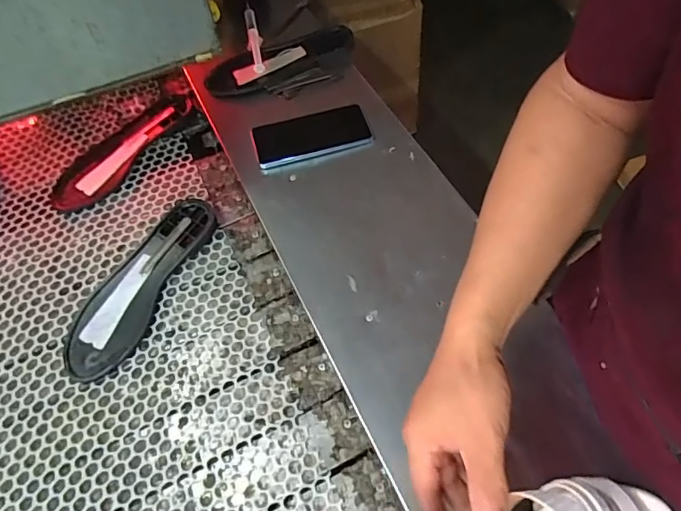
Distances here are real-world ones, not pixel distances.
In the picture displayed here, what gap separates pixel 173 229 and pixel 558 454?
0.536 m

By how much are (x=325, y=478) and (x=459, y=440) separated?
202 mm

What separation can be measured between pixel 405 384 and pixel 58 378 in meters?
0.377

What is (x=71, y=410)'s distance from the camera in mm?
536

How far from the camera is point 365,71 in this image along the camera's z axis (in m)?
1.428

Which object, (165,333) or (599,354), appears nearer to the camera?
(599,354)

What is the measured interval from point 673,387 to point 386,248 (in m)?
0.361

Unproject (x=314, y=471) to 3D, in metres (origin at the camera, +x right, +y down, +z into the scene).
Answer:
(-0.024, 0.208, 0.480)

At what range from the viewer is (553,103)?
34.9 cm

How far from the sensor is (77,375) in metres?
0.553

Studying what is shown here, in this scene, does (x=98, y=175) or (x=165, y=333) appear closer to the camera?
(x=165, y=333)

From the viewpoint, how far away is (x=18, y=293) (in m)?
0.614

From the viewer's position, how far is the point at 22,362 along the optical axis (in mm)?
568

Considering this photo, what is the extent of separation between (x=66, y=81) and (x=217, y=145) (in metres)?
0.225

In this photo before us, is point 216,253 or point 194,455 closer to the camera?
point 194,455

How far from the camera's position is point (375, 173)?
2.135 feet

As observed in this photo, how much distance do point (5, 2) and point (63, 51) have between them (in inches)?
2.46

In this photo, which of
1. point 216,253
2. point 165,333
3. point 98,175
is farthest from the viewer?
point 98,175

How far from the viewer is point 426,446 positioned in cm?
33.9

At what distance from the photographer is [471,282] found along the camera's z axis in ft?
1.162

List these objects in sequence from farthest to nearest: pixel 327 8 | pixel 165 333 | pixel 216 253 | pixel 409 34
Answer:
pixel 409 34
pixel 327 8
pixel 216 253
pixel 165 333

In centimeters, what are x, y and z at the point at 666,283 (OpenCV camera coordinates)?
(18.9, 1.6, 27.0)

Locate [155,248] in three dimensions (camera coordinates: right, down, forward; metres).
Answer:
(-0.230, -0.009, 0.623)
